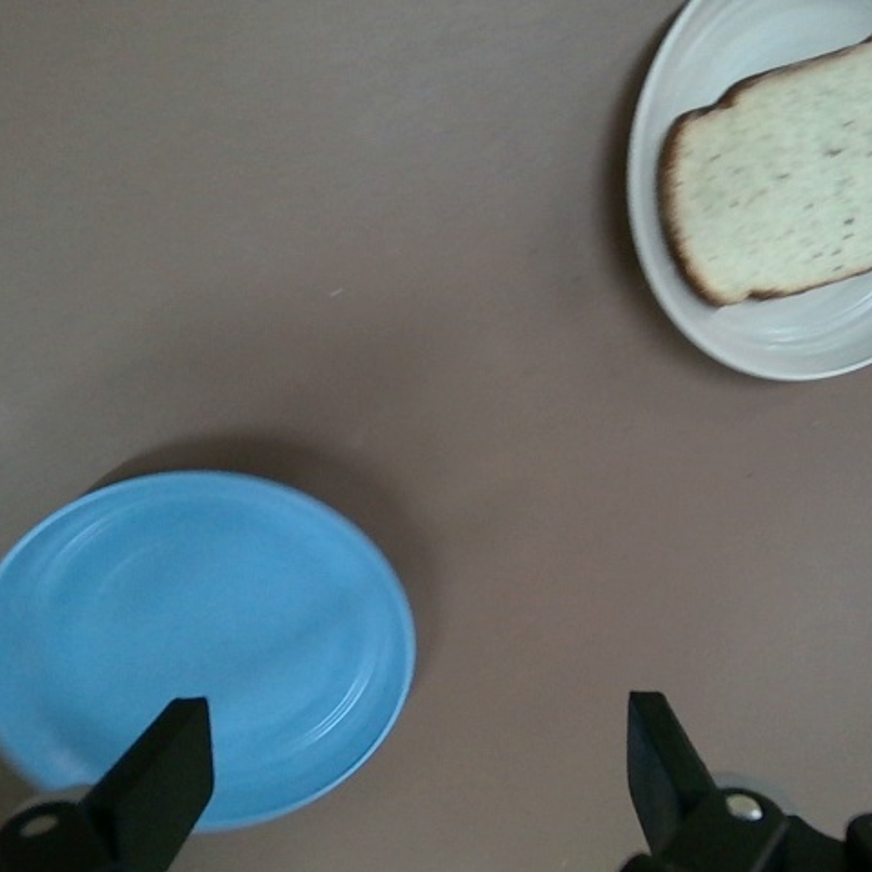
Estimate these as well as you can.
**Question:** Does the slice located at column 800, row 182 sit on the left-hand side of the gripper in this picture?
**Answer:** No.

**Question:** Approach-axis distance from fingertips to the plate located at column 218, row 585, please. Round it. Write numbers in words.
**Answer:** Seventeen centimetres.

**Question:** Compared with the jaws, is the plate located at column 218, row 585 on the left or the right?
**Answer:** Left.

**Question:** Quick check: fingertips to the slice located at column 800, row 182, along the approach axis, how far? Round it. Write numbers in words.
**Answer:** Eighteen centimetres.

